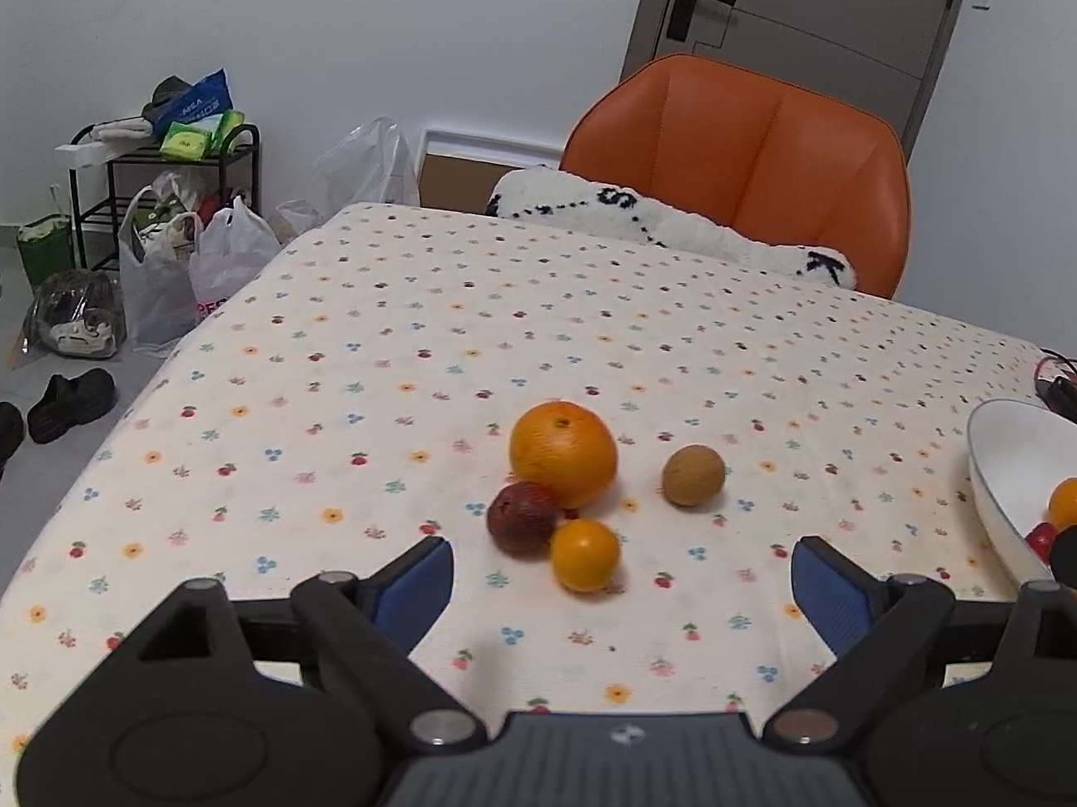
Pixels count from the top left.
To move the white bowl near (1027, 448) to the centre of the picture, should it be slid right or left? left
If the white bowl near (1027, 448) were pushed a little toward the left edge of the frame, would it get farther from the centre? no
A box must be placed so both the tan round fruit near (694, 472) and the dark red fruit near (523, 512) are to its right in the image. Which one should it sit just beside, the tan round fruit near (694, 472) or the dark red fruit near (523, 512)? the dark red fruit
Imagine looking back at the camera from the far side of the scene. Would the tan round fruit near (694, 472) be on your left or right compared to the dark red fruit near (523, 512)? left
